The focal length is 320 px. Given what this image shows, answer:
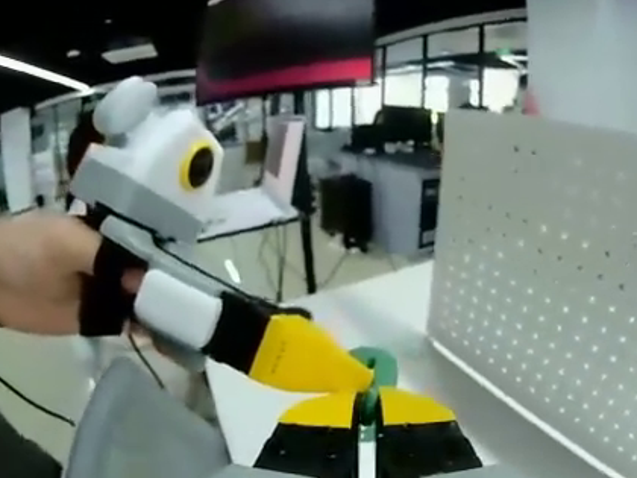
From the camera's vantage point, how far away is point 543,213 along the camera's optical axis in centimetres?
27.5

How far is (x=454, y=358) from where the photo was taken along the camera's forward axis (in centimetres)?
45.6

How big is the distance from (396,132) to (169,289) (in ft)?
10.03

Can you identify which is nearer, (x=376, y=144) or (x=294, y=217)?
(x=294, y=217)

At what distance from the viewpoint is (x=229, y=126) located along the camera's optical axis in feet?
14.66

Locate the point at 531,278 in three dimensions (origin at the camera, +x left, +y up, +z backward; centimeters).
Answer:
(-23.8, -4.6, -30.3)

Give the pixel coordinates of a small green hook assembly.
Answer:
(375, 363)

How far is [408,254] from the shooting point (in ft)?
8.25

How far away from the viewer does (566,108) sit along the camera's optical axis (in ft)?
6.05

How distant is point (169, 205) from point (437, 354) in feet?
1.53

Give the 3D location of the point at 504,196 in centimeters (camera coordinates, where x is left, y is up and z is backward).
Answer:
(-21.1, 5.0, -32.2)

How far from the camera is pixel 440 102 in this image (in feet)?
12.88

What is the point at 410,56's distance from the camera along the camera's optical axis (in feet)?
13.88

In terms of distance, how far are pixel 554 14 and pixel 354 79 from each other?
2.59 meters

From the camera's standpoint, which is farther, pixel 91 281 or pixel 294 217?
pixel 294 217

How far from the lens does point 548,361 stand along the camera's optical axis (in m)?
0.29

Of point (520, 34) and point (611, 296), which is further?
point (520, 34)

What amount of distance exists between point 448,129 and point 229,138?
14.845 feet
